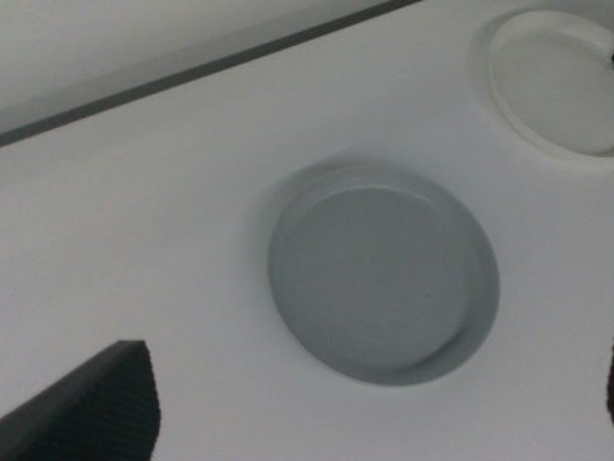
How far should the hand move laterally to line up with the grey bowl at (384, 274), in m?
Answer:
0.018 m right
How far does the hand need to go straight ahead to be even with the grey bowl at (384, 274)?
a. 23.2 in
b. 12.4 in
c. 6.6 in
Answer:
b. 12.4 in
